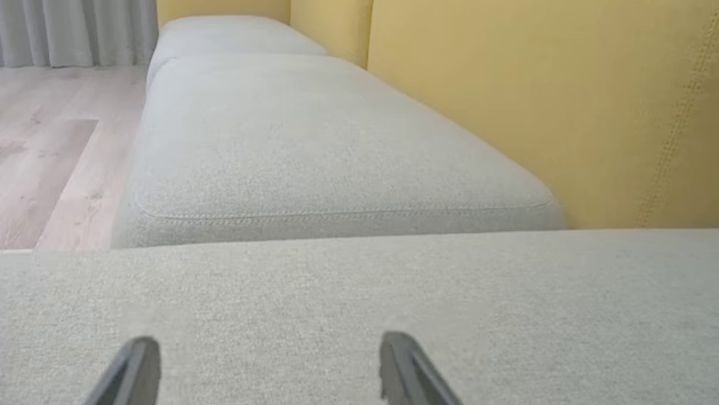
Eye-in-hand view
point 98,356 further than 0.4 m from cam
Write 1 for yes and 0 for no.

0

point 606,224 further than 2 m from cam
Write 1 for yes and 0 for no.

0

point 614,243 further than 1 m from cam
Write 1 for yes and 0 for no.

0

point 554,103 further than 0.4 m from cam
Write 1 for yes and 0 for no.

1

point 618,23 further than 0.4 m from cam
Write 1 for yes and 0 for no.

1

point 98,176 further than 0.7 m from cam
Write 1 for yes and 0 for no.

1

